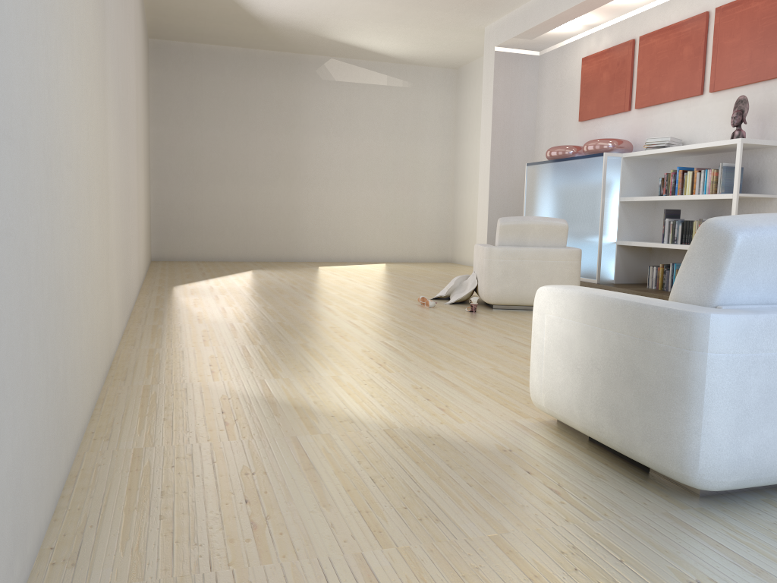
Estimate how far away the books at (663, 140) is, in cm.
690.5
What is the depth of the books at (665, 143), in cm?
690.9
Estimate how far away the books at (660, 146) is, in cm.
690.1
